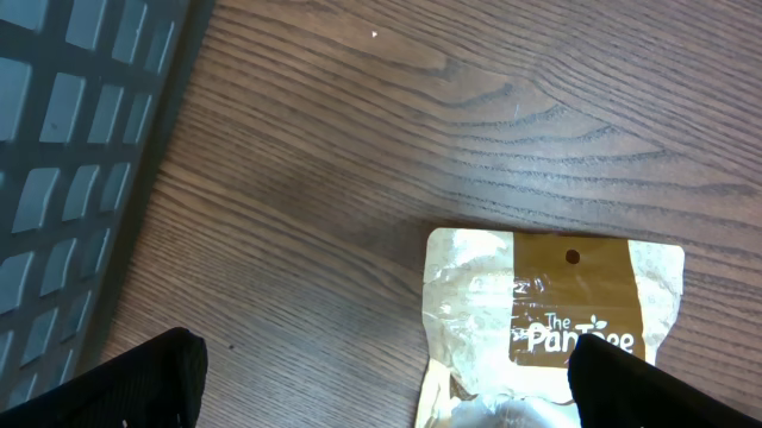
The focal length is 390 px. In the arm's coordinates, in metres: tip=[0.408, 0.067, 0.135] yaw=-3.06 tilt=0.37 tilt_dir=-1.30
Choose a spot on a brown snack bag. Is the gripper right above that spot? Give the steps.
Brown snack bag: pixel (525, 290)
Where the gripper would land: (397, 248)
Gap right in the image ≈ 0.064 m
Gap up in the image ≈ -0.012 m
Image right, in the arm's axes = (cos(yaw), sin(yaw)) = (cos(-3.06), sin(-3.06)) = (-0.997, -0.082)
Image up, in the arm's axes = (-sin(yaw), cos(yaw)) = (0.082, -0.997)
Move = gap right · image right + gap up · image up = 0.064 · (-0.997, -0.082) + (-0.012) · (0.082, -0.997) = (-0.065, 0.007) m
New position = tip + move = (0.408, 0.067) + (-0.065, 0.007) = (0.343, 0.074) m
Distance to move = √((-0.065)² + 0.007²) = 0.065 m
Lined up (within 0.02 m)? 0.065 ≥ 0.02, so no
